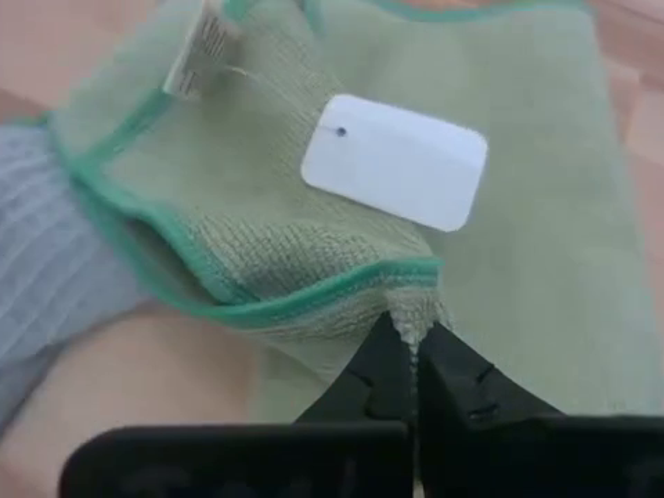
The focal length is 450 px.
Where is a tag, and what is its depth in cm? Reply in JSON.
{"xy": [205, 56], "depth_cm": 16.3}
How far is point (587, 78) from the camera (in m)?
0.200
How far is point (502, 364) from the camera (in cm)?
16.4
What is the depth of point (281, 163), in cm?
16.4
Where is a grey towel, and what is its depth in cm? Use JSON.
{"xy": [22, 278], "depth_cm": 14.6}
